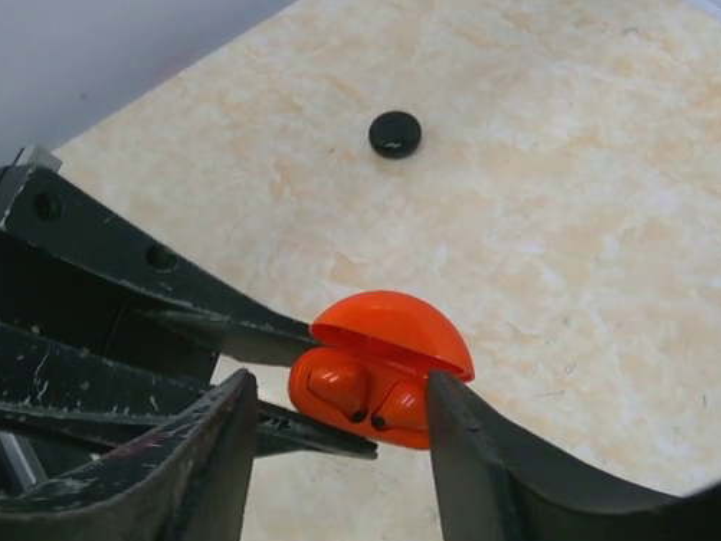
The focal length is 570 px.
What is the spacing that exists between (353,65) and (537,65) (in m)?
0.186

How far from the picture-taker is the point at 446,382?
0.428ft

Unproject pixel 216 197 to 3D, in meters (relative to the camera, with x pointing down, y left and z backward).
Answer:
(-0.067, 0.134, -0.529)

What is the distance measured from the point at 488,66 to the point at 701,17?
0.727ft

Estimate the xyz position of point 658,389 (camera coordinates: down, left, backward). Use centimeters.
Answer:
(8.4, -21.0, -39.1)

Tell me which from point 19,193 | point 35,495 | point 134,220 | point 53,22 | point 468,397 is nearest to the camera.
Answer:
point 35,495

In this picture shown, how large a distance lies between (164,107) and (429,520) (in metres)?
0.484

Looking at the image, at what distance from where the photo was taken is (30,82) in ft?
1.929

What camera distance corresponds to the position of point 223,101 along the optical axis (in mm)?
595

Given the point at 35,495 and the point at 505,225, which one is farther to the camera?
the point at 505,225

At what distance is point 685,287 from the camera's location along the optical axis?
0.429 meters

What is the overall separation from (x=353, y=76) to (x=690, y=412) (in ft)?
1.420

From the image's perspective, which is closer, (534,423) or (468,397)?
(468,397)

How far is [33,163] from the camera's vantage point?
5.89 inches

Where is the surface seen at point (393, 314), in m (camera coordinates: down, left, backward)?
(0.012, -0.009, -0.149)

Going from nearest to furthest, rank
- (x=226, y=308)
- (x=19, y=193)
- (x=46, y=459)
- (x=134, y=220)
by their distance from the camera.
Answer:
1. (x=19, y=193)
2. (x=226, y=308)
3. (x=46, y=459)
4. (x=134, y=220)

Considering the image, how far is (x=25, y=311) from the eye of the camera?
156 millimetres

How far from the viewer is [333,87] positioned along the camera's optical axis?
1.924ft

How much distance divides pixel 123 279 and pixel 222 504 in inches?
3.19

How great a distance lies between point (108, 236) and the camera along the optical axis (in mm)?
158

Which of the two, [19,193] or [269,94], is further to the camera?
[269,94]

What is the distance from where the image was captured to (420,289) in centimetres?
45.3

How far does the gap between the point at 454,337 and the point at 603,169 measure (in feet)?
1.321
